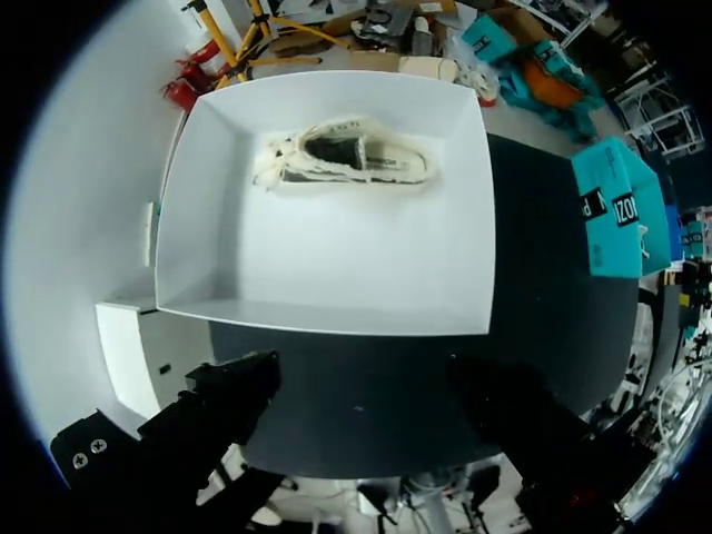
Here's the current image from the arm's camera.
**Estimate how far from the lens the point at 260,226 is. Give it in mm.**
334

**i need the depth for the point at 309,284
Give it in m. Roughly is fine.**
0.34

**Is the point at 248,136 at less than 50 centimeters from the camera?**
Yes

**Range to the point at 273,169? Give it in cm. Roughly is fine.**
29

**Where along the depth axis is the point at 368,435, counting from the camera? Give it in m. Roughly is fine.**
0.35

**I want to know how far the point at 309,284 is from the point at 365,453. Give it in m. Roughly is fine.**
0.34

